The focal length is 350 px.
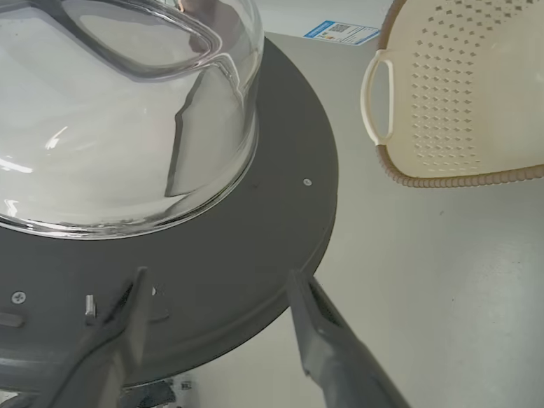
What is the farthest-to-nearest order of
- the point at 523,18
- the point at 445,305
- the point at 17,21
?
the point at 445,305, the point at 523,18, the point at 17,21

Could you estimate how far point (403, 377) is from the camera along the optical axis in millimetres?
548

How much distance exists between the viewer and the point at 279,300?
227mm

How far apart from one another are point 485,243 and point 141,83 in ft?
1.450

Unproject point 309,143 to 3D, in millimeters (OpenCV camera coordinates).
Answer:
(30, -51, 306)

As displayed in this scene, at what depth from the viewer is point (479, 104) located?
47.4 centimetres

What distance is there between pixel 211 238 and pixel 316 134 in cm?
14.1

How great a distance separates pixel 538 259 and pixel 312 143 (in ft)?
0.950

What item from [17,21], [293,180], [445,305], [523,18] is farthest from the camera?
[445,305]

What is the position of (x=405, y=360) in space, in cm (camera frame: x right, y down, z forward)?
(19.7, 23.7, 54.9)

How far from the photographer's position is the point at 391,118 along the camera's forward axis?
44.0 centimetres

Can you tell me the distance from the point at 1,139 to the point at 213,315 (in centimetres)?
16.2

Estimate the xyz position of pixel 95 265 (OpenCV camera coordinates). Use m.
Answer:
(-0.101, 0.035, 0.181)

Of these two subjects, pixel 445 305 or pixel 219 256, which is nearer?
pixel 219 256

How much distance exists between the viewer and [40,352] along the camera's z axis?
15.1 centimetres

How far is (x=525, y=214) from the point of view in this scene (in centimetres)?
42.7

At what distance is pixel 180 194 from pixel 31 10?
0.139 m

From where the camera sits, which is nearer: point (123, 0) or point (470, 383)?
point (123, 0)

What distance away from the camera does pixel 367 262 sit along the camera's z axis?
0.636m

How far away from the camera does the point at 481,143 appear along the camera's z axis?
18.22 inches

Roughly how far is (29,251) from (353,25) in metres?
0.561

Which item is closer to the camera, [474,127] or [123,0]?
[123,0]

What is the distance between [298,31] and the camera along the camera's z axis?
58.3cm
